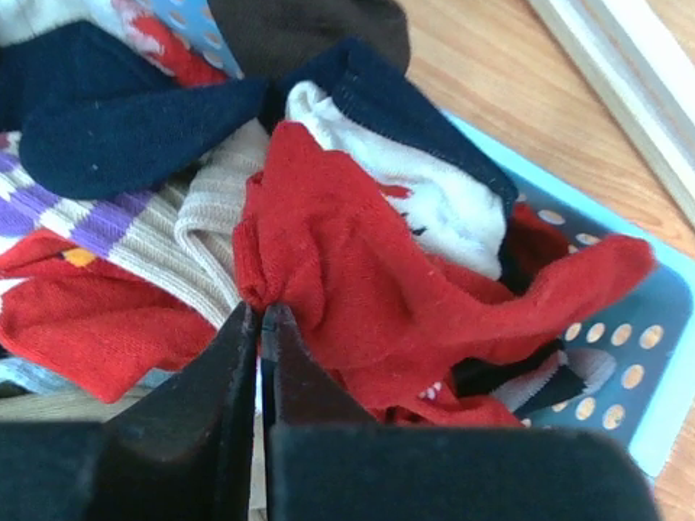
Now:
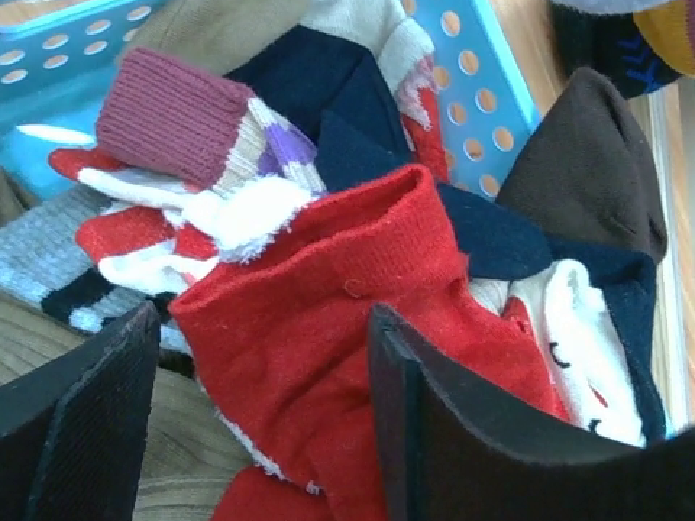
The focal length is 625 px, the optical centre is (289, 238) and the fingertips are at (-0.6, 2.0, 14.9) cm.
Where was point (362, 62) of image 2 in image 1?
[81, 34]
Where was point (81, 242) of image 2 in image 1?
out of view
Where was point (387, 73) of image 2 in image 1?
[107, 27]
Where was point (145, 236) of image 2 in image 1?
out of view
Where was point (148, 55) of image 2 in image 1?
out of view
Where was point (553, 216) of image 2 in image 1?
[279, 55]
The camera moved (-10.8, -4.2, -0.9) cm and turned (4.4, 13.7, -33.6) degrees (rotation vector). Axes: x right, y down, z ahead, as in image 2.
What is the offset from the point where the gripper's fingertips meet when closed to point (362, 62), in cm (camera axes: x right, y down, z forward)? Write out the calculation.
Same point in image 1: (81, 34)
Lens distortion: small
With the camera's turn undone = (81, 34) rotated by (-4.4, -13.7, 33.6) degrees = (67, -60)
Parallax in x = 67 - 362 = -295 px
Pixels from centre = 67 - 289 = -222 px
Depth = (focal length * move right - pixels from centre * move ahead) / parallax = (625 * (-10.8) - (-222) * (-0.9)) / (-295) = (-6750 - 199.8) / (-295) = -6949.8 / (-295) = 23.6 cm
Right of the camera = (x - centre x) * depth / focal length = (362 - 289) * 23.6 / 625 = 2.8 cm
Down from the camera = (y - centre y) * depth / focal length = (62 - 238) * 23.6 / 625 = -6.6 cm
Offset = (right, down, depth) - fingertips = (2.8, -6.6, 23.6) - (-0.6, 2.0, 14.9) = (3.4, -8.6, 8.7) cm
Between the fingers? no
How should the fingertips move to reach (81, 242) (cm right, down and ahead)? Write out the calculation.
Same point in image 1: out of view, so can't triangulate
Depth by eye ≈ 17.0 cm
Right of the camera = (x - centre x) * depth / focal length = (81 - 289) * 17.0 / 625 = -5.7 cm
Down from the camera = (y - centre y) * depth / focal length = (242 - 238) * 17.0 / 625 = 0.1 cm
Offset = (right, down, depth) - fingertips = (-5.7, 0.1, 17.0) - (-0.6, 2.0, 14.9) = (-5.1, -1.9, 2.1) cm
Between the fingers? no
